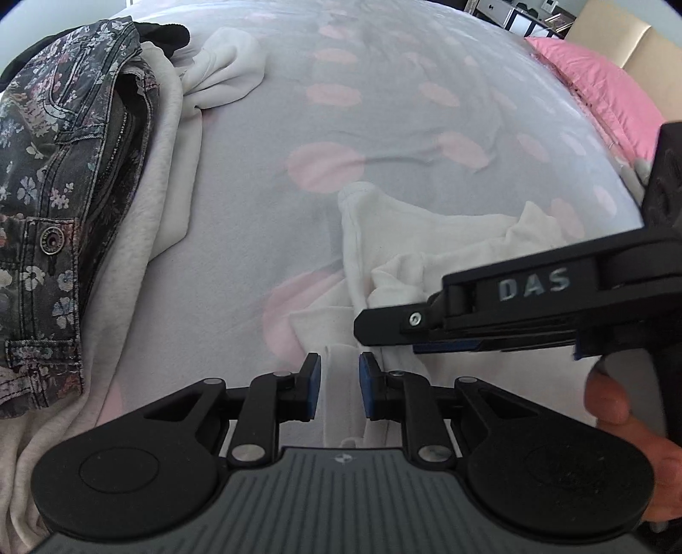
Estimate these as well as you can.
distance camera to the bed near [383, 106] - 358 mm.
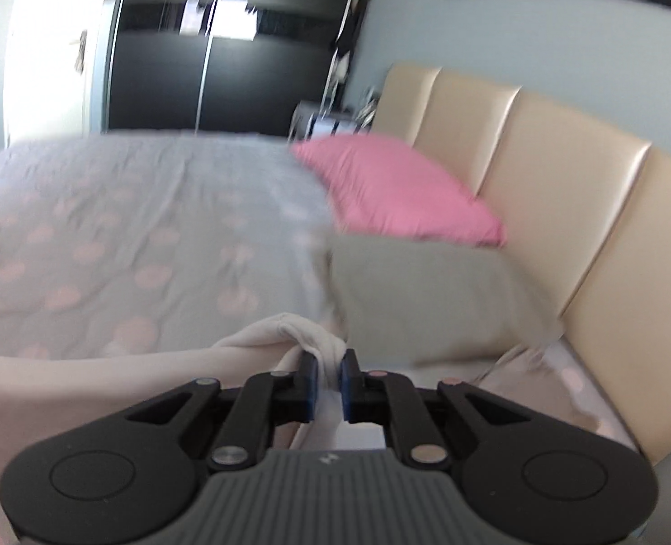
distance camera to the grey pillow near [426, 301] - 629 mm.
